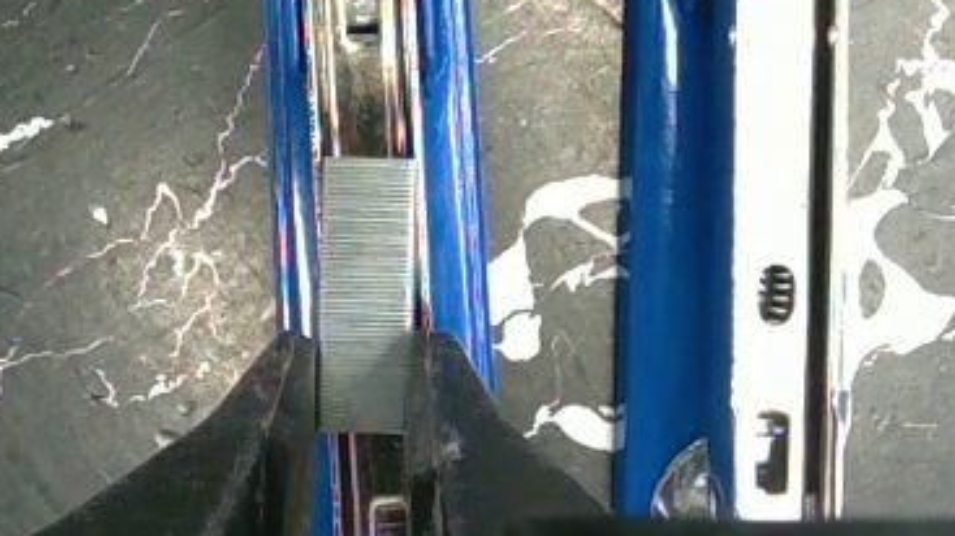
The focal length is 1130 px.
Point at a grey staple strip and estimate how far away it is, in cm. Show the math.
Position in the image: (368, 186)
Edges: (364, 430), (369, 159)
Apparent size = sqrt((369 - 364)^2 + (430 - 159)^2) = 271 px
Actual size: about 3.6 cm
Distance from the camera = focal length * actual size / apparent size = 1130 * 3.6 / 271 = 15.0 cm
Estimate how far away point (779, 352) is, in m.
0.163
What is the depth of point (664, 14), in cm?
17.3
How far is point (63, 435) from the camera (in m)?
0.194
